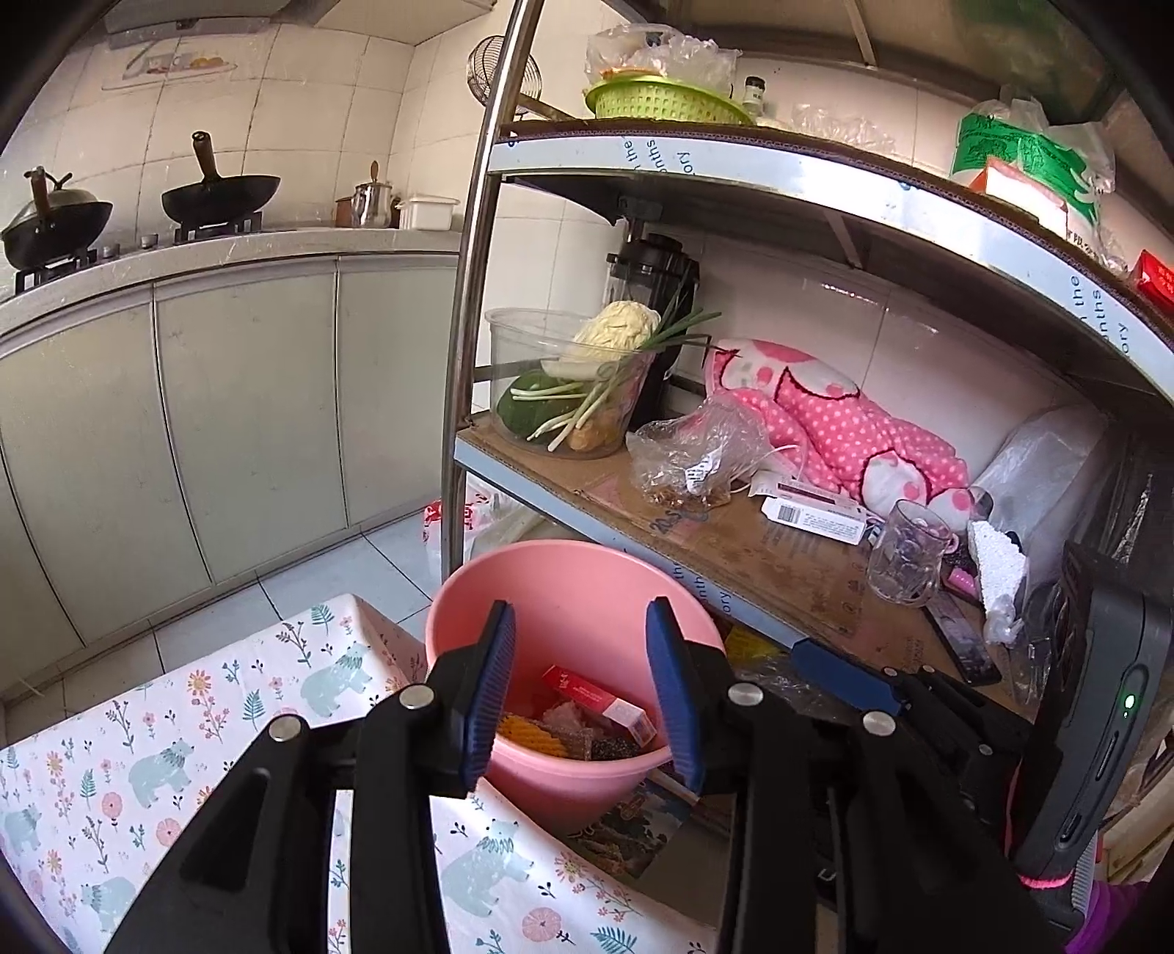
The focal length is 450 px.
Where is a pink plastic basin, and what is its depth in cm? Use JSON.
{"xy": [580, 601], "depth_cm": 43.3}
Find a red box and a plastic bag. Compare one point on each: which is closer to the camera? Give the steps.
Red box: at (596, 700), depth ≈ 40.7 cm
Plastic bag: at (687, 461), depth ≈ 45.1 cm
Compare the depths: 40.7 < 45.1
Answer: red box
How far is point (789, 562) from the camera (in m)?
0.435
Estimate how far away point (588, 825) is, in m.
0.373
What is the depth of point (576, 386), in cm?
52.3
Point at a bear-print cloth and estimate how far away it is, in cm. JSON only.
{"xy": [850, 445], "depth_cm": 54.7}
